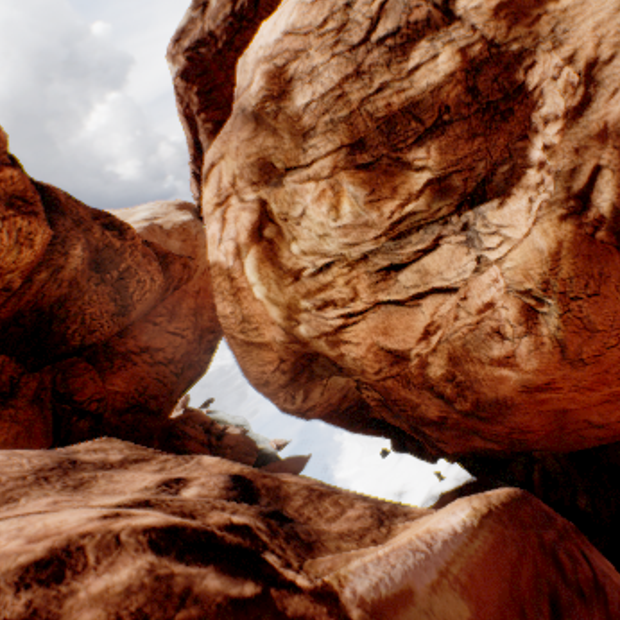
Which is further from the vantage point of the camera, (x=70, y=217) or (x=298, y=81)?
(x=70, y=217)

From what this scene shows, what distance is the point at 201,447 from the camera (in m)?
53.6

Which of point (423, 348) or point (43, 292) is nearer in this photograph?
point (423, 348)

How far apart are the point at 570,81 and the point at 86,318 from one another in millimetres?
29613

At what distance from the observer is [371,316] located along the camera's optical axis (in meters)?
21.4

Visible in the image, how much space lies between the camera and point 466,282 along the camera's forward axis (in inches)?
764

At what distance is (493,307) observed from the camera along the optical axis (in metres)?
18.8

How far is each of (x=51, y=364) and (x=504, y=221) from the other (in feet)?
100

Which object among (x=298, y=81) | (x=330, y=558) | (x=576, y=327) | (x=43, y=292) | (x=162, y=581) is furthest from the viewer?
(x=43, y=292)

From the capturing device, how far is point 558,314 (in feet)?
57.4

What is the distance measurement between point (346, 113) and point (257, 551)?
20102 mm

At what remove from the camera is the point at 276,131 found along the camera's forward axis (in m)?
24.2

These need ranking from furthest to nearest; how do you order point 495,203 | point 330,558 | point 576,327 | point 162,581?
point 495,203 > point 576,327 > point 330,558 > point 162,581

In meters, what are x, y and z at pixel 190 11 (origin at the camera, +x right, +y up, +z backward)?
(-9.11, 23.67, -47.19)

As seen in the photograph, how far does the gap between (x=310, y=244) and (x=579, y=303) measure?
34.2 feet

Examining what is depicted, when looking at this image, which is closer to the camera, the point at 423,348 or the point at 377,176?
the point at 423,348

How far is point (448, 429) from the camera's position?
2262 cm

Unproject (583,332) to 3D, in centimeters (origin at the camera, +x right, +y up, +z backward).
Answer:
(876, -71, -1738)

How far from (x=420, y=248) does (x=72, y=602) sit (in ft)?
60.6

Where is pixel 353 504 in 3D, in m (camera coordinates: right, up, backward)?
(0.49, -2.04, -5.97)

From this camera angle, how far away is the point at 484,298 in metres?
19.0

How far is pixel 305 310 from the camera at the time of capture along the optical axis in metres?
23.4

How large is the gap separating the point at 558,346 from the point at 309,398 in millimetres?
12293
